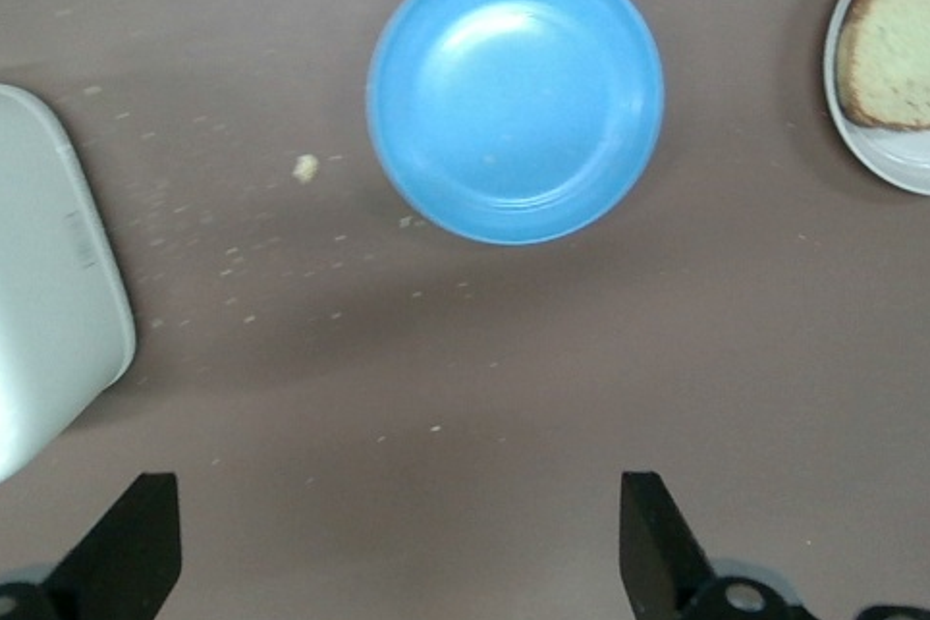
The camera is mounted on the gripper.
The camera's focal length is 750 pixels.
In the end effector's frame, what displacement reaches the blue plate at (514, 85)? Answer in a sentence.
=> From the current fingertip position, the blue plate is reached by moving 5.4 centimeters right, 11.3 centimeters up and 37.0 centimeters forward.
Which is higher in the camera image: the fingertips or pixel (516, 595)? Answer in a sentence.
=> The fingertips are higher in the camera image.
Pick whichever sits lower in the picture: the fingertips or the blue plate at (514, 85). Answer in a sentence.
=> The fingertips are lower in the picture.
